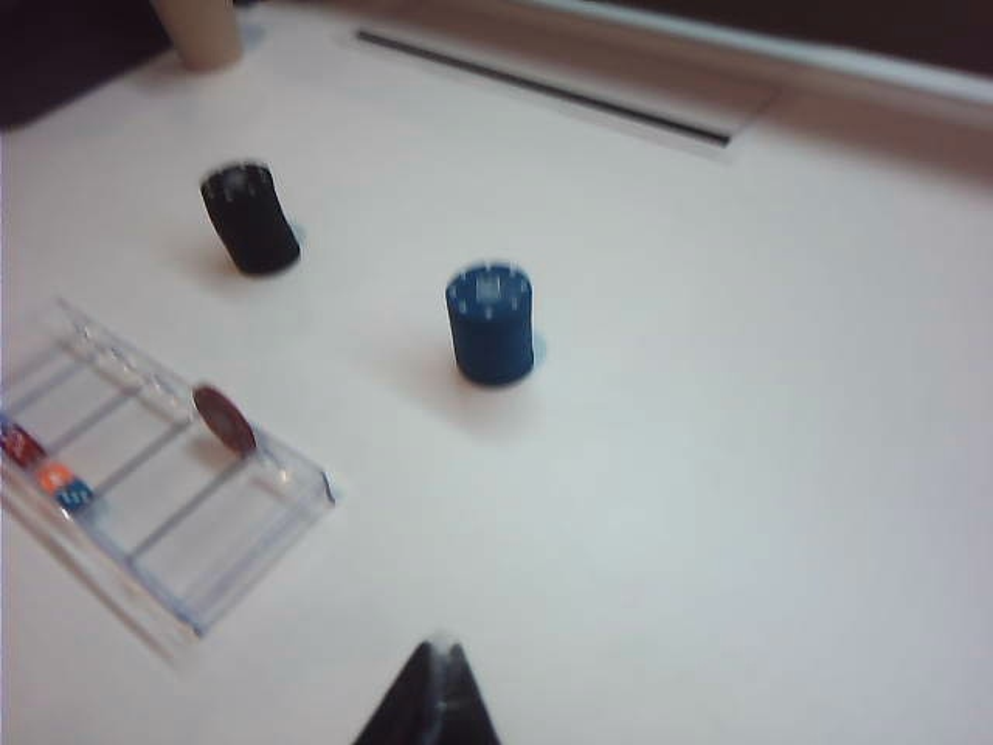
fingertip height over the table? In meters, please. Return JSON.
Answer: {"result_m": 0.168}
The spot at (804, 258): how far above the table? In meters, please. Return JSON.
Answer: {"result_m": 0.000}
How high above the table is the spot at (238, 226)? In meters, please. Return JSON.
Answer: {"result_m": 0.037}
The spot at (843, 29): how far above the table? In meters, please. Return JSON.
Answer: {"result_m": 0.034}
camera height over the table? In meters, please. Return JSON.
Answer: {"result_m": 0.263}
